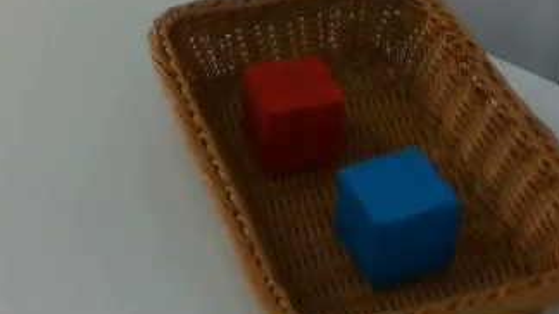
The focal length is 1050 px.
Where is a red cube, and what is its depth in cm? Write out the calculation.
Location: (294, 116)
Endpoints: (287, 61), (302, 167)
Span in pixels = sqrt((302 - 287)^2 + (167 - 61)^2) = 107 px
Physical span ≈ 6.5 cm
Distance from the camera = focal length * physical span / span in pixels = 1050 * 6.5 / 107 = 63.8 cm
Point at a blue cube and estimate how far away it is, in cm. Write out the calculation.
Location: (397, 214)
Endpoints: (379, 157), (418, 275)
Span in pixels = sqrt((418 - 379)^2 + (275 - 157)^2) = 124 px
Physical span ≈ 6.9 cm
Distance from the camera = focal length * physical span / span in pixels = 1050 * 6.9 / 124 = 58.4 cm
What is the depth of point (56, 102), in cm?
71.5
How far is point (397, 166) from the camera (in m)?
0.58
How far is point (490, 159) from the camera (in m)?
0.63
